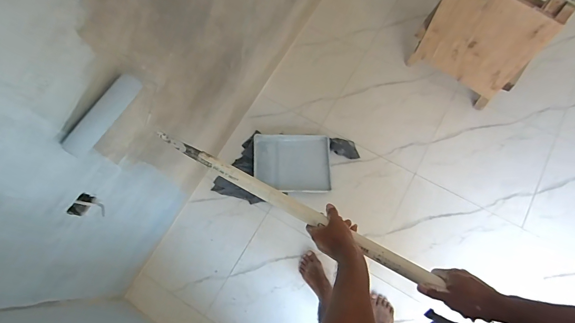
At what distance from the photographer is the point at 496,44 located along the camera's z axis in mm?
1326

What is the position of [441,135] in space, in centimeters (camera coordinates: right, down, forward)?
(77.4, -12.8, 163.2)

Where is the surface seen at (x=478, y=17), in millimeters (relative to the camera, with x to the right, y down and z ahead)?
(760, -575, 1292)

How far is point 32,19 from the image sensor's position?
617mm

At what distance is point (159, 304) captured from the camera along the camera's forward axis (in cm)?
140.0

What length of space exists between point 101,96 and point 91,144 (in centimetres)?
13.2

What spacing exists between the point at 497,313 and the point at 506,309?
0.61 inches

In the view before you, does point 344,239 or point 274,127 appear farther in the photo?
point 274,127

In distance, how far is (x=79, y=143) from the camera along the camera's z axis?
2.732 ft

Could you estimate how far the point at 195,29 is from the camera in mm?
1038

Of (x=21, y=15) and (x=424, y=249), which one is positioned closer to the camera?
(x=21, y=15)

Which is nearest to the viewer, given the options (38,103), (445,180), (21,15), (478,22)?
(21,15)

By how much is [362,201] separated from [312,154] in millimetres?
316

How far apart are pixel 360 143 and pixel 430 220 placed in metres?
0.481

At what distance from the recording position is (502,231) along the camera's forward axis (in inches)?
57.40

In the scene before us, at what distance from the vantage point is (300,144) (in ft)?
5.174

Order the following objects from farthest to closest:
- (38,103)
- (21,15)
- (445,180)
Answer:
(445,180) → (38,103) → (21,15)

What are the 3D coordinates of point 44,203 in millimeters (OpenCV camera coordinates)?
(-622, 107, 850)

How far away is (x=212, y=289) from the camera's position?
1.423 metres

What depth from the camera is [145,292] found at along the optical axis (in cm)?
141.3

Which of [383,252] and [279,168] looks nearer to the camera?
[383,252]

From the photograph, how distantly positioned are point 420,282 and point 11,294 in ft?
3.460

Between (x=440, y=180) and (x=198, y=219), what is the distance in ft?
3.792
